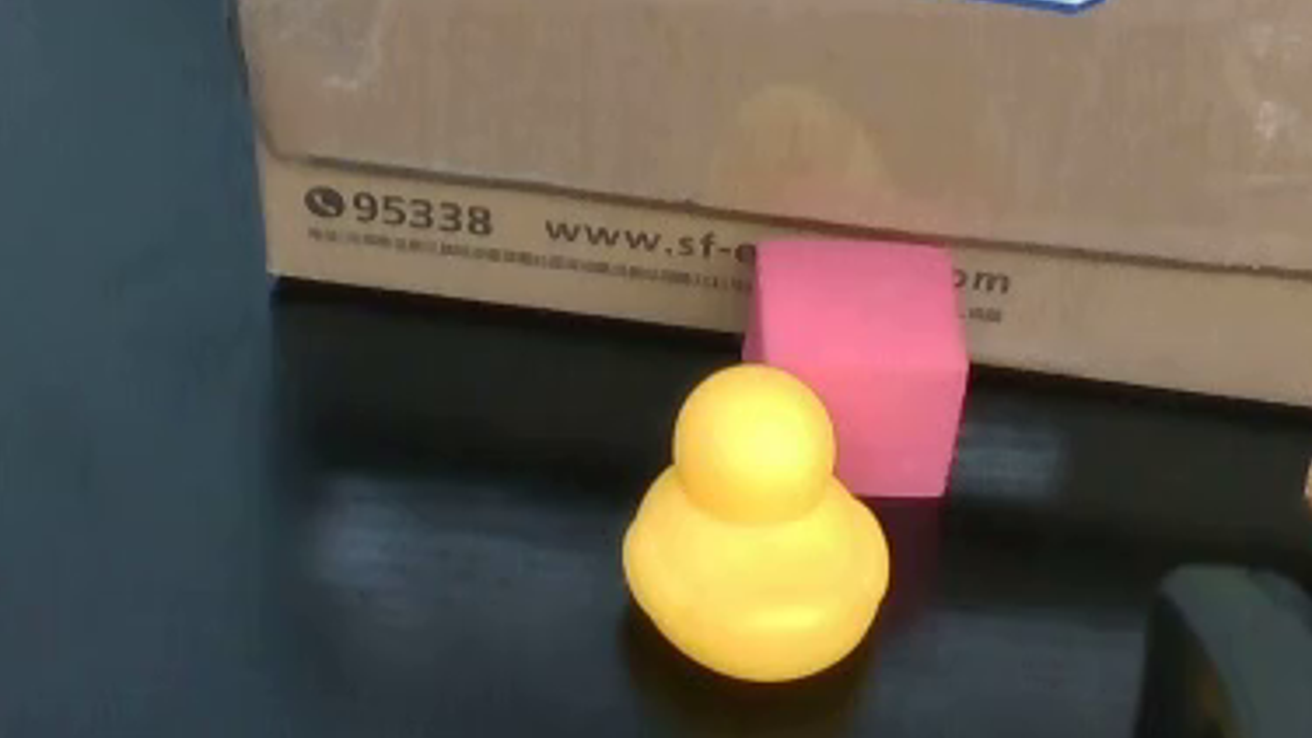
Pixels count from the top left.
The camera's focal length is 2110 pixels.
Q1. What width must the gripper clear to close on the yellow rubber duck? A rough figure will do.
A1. 4 cm

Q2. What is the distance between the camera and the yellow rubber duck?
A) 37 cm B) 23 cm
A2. A) 37 cm

